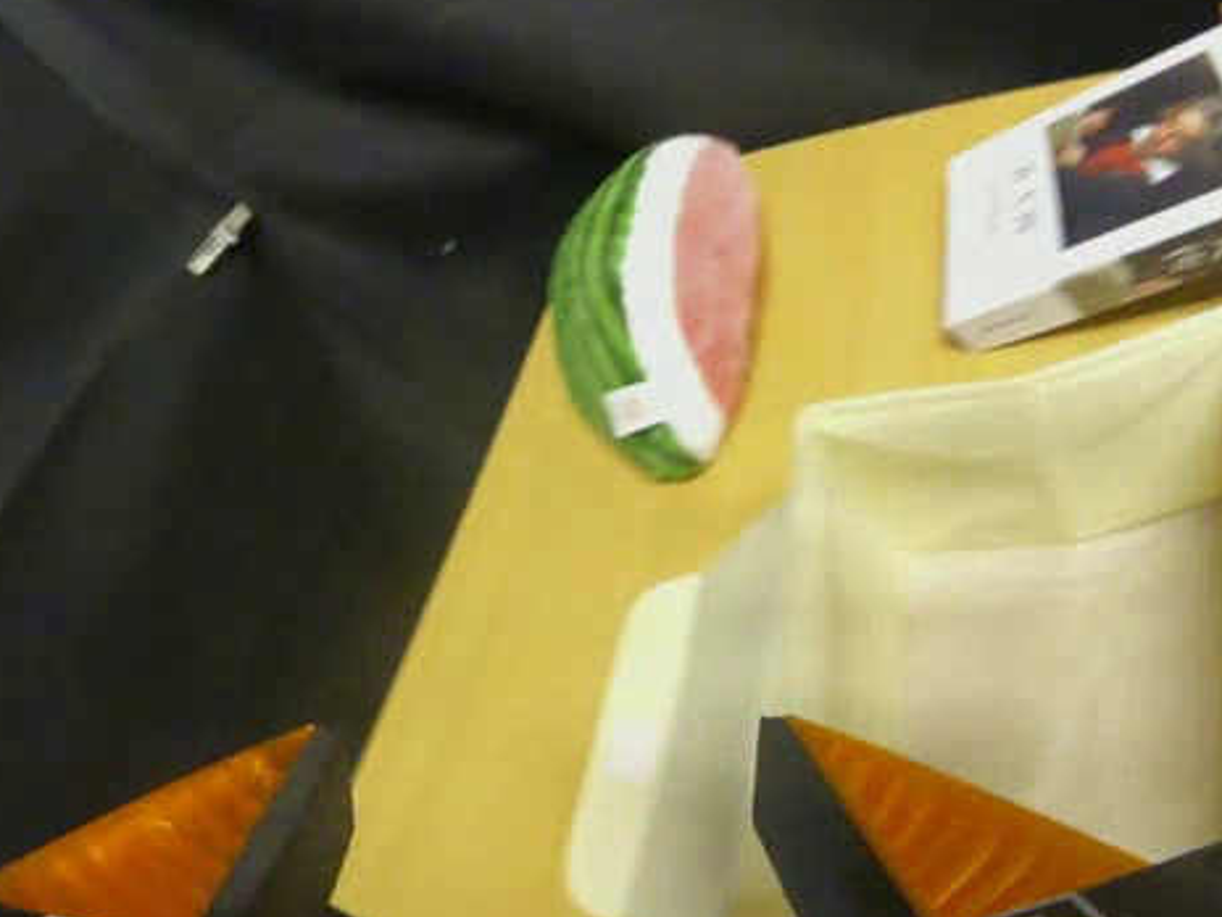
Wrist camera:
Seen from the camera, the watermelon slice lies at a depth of 57cm.
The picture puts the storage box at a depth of 37cm.
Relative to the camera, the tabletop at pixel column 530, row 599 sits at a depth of 64cm.
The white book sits 41cm from the camera.
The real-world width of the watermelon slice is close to 15cm.
